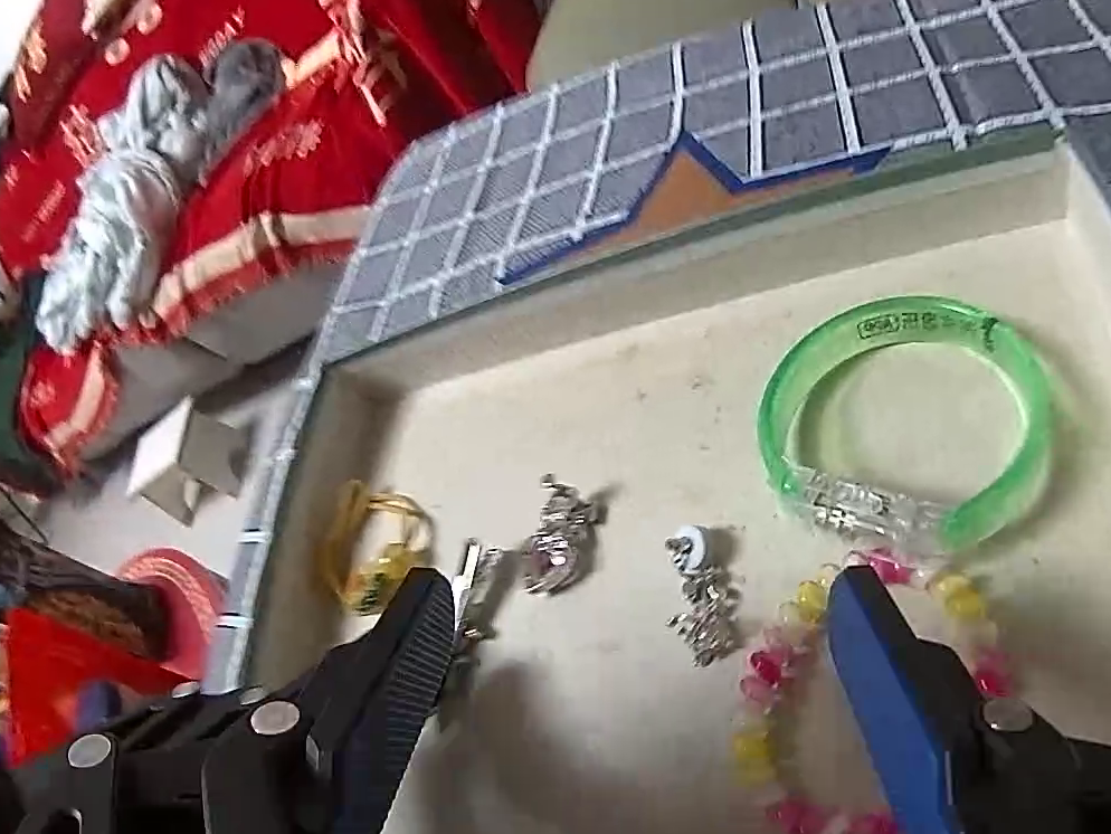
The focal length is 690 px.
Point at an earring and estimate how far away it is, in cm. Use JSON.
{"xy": [709, 623], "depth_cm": 16.9}
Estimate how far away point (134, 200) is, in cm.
100.2
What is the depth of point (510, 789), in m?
0.172
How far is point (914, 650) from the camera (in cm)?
8.8
